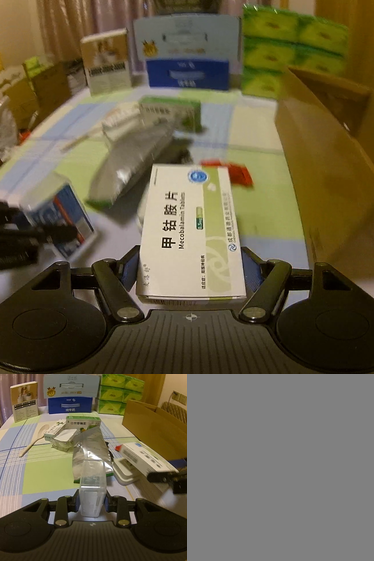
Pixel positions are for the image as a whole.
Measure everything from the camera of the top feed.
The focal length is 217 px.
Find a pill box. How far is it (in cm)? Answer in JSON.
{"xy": [191, 227], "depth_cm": 13.3}
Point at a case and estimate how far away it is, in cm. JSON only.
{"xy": [59, 213], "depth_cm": 17.7}
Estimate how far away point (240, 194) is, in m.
0.279
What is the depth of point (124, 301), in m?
0.064
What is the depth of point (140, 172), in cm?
25.3
